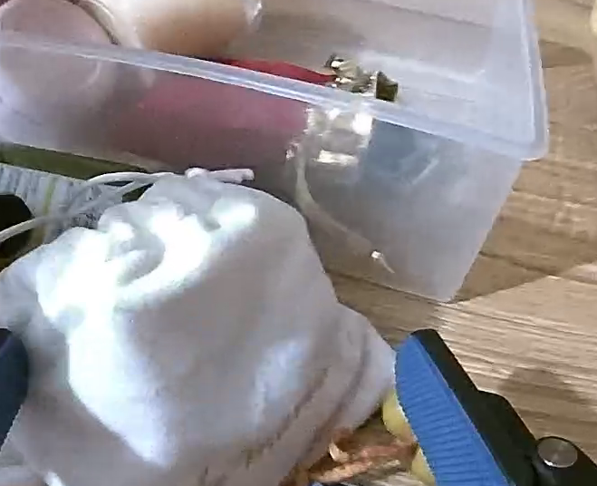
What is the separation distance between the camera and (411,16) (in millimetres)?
270

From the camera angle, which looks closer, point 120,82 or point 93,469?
point 93,469

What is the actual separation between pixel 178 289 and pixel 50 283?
28mm

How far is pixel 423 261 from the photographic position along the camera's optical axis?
0.176m

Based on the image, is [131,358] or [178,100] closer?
[131,358]

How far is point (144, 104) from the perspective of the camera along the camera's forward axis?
15.8cm

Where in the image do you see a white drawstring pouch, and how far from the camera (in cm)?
(180, 353), 10.8 cm

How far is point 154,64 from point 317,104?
4.6 cm

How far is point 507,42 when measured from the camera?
0.198 meters

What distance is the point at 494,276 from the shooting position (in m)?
0.195

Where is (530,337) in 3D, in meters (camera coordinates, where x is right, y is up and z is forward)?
(0.080, -0.033, 0.178)

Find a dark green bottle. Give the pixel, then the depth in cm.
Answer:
(53,171), 15.0 cm

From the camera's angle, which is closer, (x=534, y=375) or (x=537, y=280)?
(x=534, y=375)

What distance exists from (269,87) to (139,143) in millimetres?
57

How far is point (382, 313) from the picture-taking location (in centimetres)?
18.4

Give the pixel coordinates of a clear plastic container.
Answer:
(515, 26)

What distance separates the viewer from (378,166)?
0.149 m

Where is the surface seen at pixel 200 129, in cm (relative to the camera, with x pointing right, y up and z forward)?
(-2.8, 3.3, 15.8)

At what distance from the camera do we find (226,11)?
9.02 inches

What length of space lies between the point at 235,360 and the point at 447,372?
45 millimetres
